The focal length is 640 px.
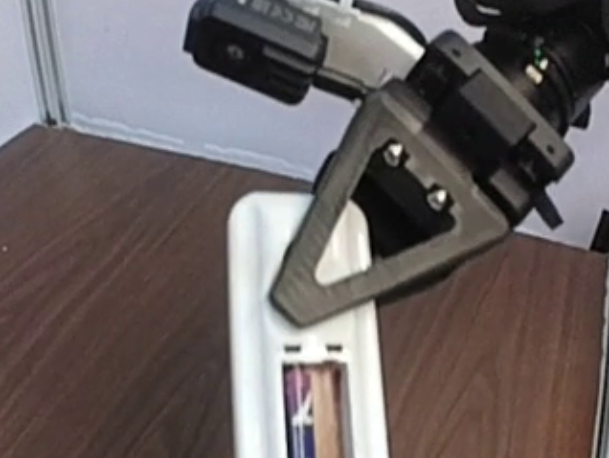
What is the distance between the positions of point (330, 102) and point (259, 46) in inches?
18.02

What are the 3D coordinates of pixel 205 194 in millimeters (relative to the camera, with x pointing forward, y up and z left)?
(649, 35, 100)

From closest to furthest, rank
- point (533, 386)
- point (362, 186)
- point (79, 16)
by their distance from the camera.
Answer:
point (362, 186), point (533, 386), point (79, 16)

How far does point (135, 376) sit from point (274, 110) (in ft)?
1.216

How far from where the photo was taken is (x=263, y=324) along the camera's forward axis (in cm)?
20.1

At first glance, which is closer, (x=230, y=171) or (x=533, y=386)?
(x=533, y=386)

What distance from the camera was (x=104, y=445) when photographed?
0.400 meters

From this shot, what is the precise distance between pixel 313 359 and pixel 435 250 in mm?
53

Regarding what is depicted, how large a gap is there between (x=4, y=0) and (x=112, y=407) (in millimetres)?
561

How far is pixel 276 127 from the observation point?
0.727 m

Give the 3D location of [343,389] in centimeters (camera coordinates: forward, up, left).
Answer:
(19.9, -5.1, -1.2)

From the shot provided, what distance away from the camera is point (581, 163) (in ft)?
1.982

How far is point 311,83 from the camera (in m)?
0.242

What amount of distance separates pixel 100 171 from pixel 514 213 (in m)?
0.570

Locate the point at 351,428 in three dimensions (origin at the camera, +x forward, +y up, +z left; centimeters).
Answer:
(19.4, -6.2, -1.4)

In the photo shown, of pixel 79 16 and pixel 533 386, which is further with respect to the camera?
pixel 79 16

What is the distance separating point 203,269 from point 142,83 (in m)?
0.334

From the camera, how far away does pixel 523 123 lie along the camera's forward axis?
7.90 inches

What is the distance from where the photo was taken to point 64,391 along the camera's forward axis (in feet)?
1.435

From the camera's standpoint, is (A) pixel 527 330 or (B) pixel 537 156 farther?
(A) pixel 527 330

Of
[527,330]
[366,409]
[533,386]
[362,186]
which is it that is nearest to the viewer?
[366,409]

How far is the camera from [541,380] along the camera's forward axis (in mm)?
448

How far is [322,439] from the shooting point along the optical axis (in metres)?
0.192
